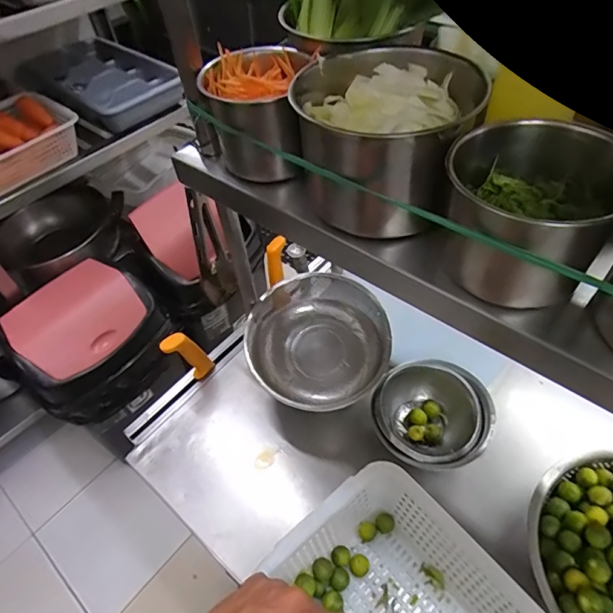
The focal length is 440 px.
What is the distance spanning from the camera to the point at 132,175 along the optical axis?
1.754 meters

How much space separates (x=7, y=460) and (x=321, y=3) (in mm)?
1828

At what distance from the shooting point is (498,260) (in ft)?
1.080

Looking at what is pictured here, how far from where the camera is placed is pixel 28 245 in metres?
1.526

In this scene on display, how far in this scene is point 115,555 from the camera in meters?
1.390

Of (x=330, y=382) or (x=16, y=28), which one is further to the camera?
(x=16, y=28)

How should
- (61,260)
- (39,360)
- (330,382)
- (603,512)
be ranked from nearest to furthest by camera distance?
1. (603,512)
2. (330,382)
3. (39,360)
4. (61,260)

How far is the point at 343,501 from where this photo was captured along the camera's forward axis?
1.795 feet

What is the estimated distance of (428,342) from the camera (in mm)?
785

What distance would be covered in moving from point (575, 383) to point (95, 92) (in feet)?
4.669

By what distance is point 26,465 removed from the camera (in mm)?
1573

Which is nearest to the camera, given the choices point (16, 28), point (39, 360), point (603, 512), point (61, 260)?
point (603, 512)

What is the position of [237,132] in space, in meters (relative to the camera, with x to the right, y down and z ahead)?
(-0.068, -0.171, 0.431)

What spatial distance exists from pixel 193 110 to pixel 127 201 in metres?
1.039

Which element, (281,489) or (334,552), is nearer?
(334,552)

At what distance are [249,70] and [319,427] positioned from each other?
1.741ft

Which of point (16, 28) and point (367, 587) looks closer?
point (367, 587)

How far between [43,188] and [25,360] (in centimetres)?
45.0

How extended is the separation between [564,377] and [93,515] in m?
1.509

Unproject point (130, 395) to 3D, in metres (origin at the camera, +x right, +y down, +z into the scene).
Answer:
(-0.518, 0.260, 1.286)

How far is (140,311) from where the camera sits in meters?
1.220

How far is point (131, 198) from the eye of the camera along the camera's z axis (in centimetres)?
139.0

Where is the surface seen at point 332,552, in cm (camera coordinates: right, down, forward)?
(3.4, 32.4, 57.6)
